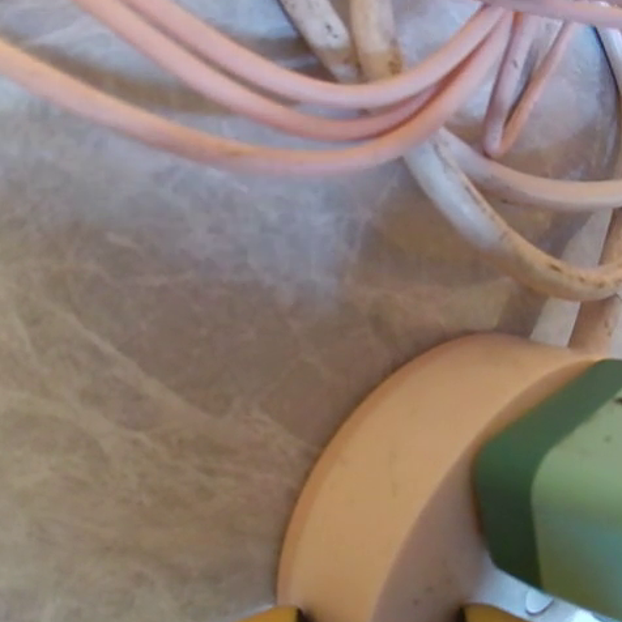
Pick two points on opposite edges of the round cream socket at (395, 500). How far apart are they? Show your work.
Physical size ~ 3.1 cm
Endpoints: (315, 465), (479, 537)
Size in the image = sqrt((479 - 315)**2 + (537 - 465)**2) = 179 px
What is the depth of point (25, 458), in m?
0.068
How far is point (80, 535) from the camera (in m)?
0.074
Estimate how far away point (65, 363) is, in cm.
7.1
